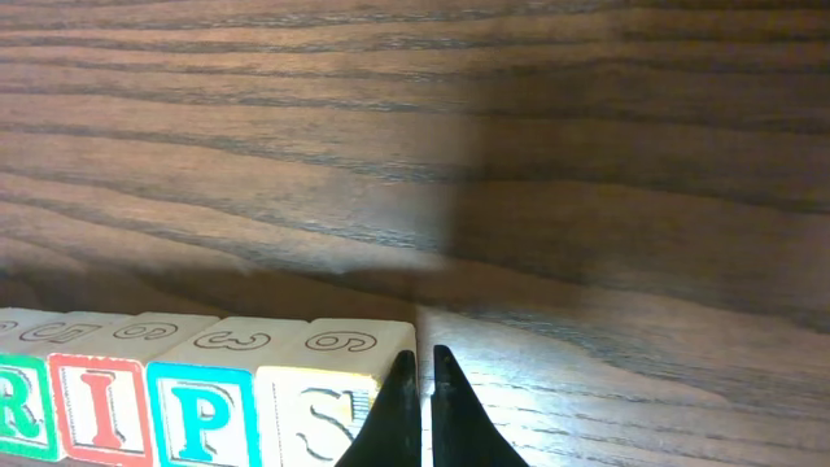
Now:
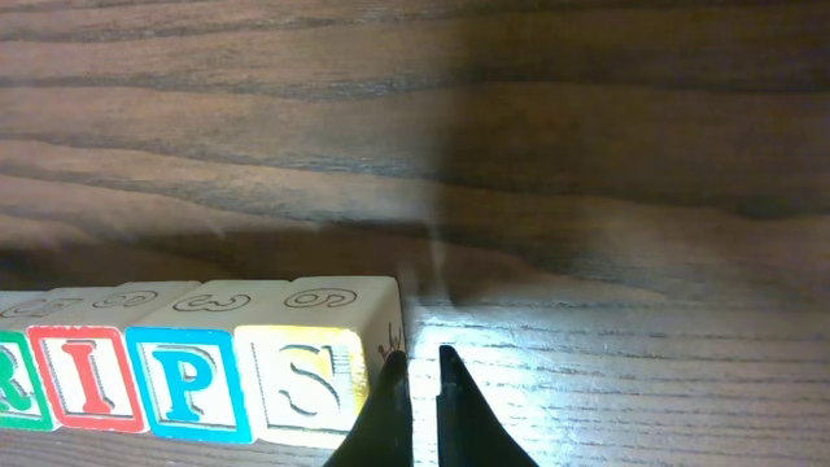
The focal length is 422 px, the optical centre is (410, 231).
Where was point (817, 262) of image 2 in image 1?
out of view
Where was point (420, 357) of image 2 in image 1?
hidden
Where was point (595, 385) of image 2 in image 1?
out of view
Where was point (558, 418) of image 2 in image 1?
out of view
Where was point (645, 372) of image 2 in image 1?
out of view
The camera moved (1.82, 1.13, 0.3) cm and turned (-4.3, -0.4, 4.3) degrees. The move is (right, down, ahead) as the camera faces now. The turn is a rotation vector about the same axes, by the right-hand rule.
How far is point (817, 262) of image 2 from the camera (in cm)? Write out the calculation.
Same point in image 1: out of view, so can't triangulate
Depth ≈ 9.0 cm
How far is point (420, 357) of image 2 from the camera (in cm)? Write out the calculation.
Same point in image 1: hidden, so can't triangulate
Depth ≈ 11.6 cm
